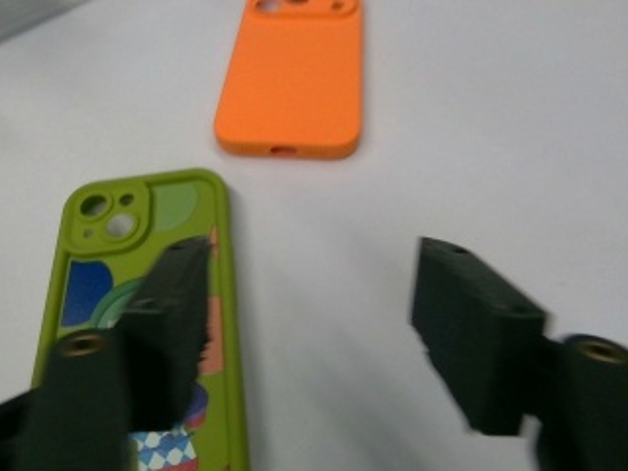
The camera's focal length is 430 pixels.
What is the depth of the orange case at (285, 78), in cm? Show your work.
True size ≈ 7.4 cm
Edges: (227, 77), (362, 80)
Apparent size = √((362 − 227)² + (80 − 77)²) = 135 px
Depth = focal length × true size / apparent size = 430 × 7.4 / 135 = 23.6 cm
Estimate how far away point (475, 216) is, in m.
0.190
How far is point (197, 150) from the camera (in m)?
0.225
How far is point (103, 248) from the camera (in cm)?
18.1
